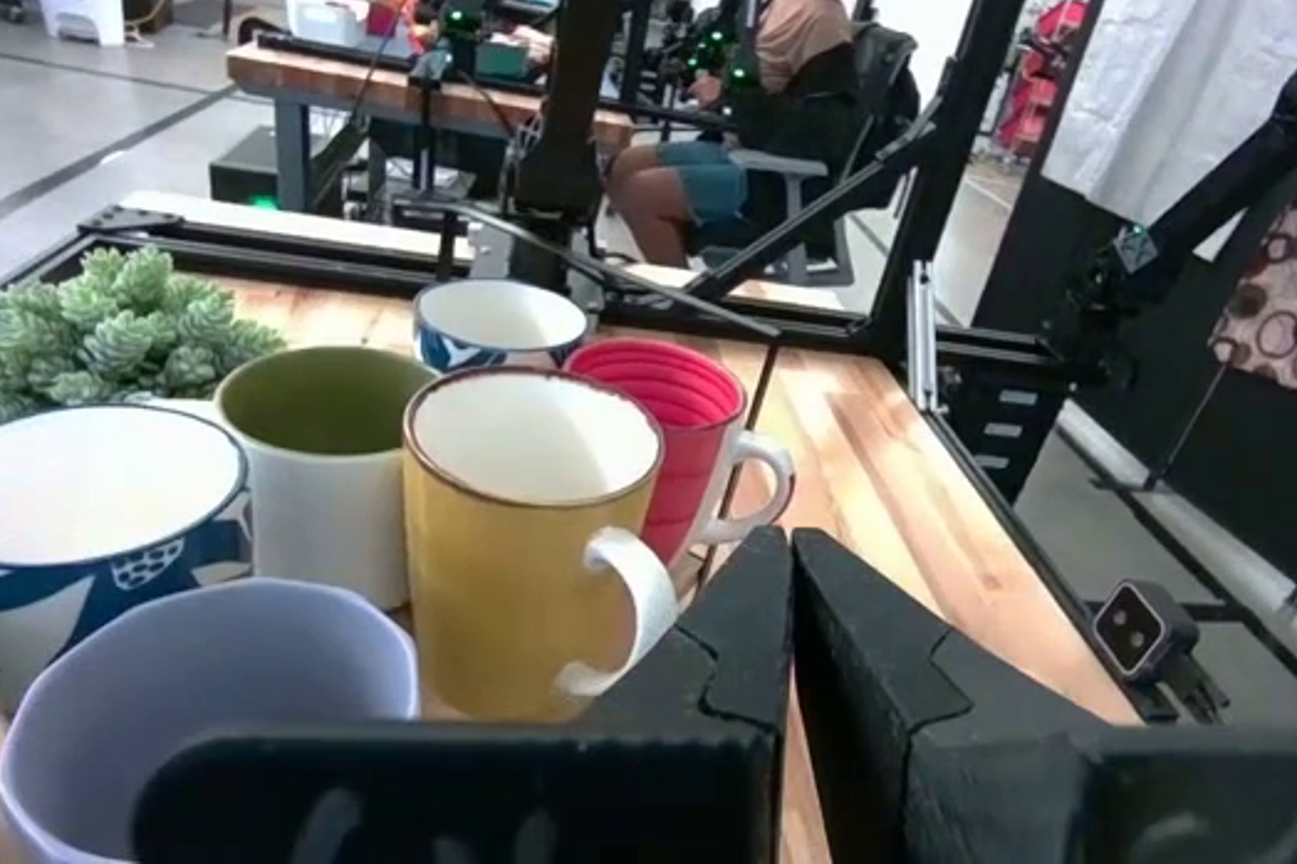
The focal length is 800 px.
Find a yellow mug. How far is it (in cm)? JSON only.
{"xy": [545, 602], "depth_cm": 28.4}
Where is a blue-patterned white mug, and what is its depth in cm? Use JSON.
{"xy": [488, 320], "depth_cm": 39.6}
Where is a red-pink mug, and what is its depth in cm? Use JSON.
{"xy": [672, 380], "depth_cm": 39.9}
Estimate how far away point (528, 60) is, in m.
1.81
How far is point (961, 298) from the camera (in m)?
3.40
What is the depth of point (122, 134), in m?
3.46
